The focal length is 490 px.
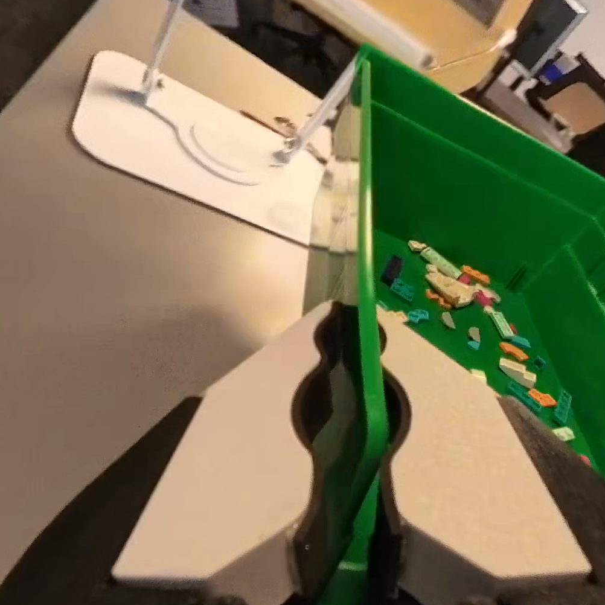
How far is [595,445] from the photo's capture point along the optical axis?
0.855ft

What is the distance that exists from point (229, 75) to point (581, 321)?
47.3cm

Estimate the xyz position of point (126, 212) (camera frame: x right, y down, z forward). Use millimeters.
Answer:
(-116, -58, 357)

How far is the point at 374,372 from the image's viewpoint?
0.104m

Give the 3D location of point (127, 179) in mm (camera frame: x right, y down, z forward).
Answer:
(-122, -85, 380)

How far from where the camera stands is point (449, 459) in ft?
0.251

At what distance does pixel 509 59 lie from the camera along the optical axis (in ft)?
6.905

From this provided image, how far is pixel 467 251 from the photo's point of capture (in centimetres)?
36.8

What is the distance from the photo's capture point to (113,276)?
0.314 metres

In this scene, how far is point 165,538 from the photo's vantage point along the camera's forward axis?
0.068m

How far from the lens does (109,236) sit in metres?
0.334

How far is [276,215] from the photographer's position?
448 mm

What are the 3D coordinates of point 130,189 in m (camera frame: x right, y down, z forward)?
(-0.118, -0.077, 0.375)
